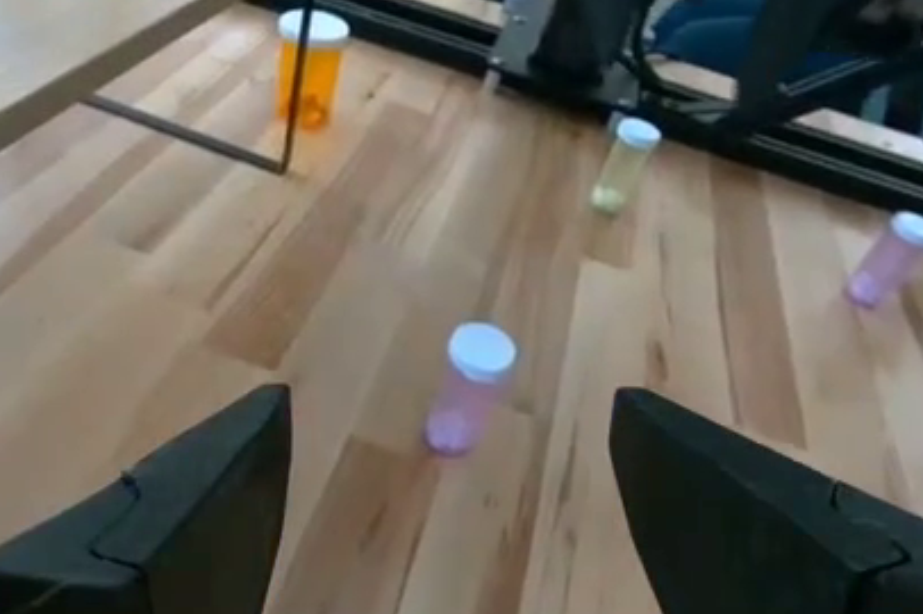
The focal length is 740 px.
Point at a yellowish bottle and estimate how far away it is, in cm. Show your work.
Location: (637, 137)
Edge pixels: (599, 210), (644, 121)
Size in pixels = √((644 − 599)² + (210 − 121)²) = 100 px
Actual size ≈ 6.5 cm
Distance = focal length × actual size ÷ size in pixels = 740 × 6.5 ÷ 100 = 48.1 cm
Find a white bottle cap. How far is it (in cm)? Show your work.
Location: (480, 346)
Edge pixels: (451, 337), (510, 367)
Size in pixels = √((510 − 451)² + (367 − 337)²) = 66 px
Actual size ≈ 2.6 cm
Distance = focal length × actual size ÷ size in pixels = 740 × 2.6 ÷ 66 = 29.2 cm
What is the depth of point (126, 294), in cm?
35.9
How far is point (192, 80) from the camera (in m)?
0.521
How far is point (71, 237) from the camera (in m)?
0.380
